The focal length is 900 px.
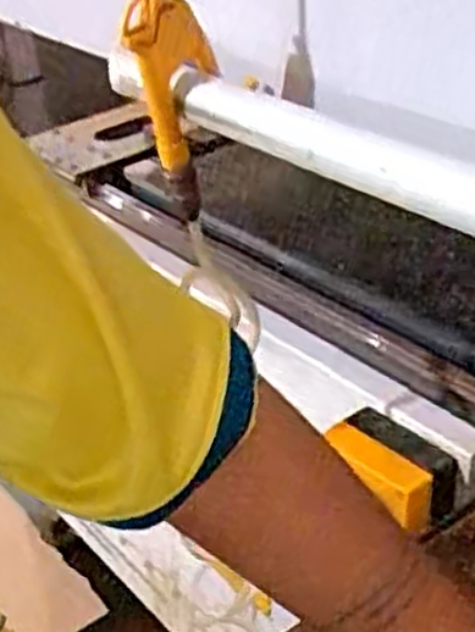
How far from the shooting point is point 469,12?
1.752 feet

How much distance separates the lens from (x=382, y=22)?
57.5 centimetres

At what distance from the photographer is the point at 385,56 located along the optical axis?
0.586 meters

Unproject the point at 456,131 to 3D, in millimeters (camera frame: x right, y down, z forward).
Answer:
(133, -111, 565)

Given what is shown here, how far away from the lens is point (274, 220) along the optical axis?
1.028m

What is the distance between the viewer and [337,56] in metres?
0.607

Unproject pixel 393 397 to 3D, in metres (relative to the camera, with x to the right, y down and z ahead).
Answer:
(0.142, 0.075, 0.817)

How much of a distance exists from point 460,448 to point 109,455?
18.95 inches

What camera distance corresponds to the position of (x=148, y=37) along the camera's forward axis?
574 mm

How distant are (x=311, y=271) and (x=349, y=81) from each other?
15.78 inches

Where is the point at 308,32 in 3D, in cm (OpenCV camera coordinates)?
(4.6, -18.3, 61.1)

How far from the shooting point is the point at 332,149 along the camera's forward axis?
0.523 m

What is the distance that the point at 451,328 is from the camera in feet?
2.995

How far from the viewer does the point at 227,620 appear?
1275 mm
